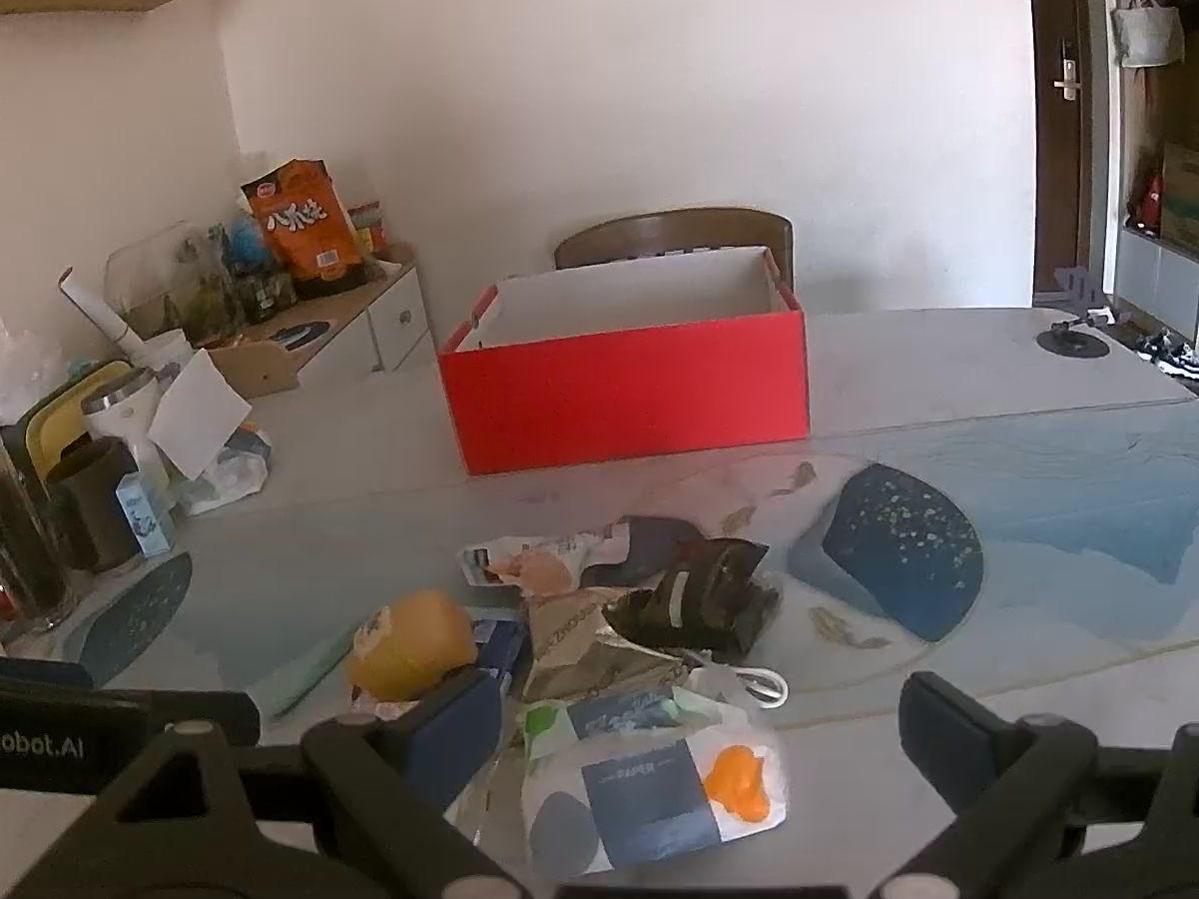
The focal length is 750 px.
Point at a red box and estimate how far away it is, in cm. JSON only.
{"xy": [661, 355], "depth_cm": 53.8}
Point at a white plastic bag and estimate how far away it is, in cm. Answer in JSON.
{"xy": [1149, 30], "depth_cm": 215.8}
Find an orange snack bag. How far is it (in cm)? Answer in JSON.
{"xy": [306, 228], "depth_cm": 110.7}
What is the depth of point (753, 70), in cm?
122.6
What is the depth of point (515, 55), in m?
1.175
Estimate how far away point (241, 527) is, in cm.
56.4
